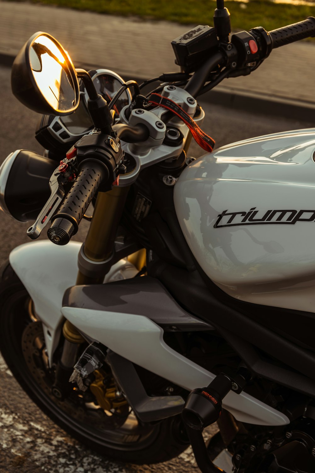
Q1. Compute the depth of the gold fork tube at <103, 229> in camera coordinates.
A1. roughly 1.56 metres

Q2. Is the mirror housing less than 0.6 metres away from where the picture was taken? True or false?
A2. false

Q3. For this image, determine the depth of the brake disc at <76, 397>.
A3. roughly 1.96 metres

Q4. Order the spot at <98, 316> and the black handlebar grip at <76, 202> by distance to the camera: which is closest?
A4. the black handlebar grip at <76, 202>

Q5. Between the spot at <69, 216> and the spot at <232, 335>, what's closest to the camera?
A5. the spot at <69, 216>

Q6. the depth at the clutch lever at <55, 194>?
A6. roughly 1.33 metres

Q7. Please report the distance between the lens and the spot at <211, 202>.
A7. roughly 1.45 metres

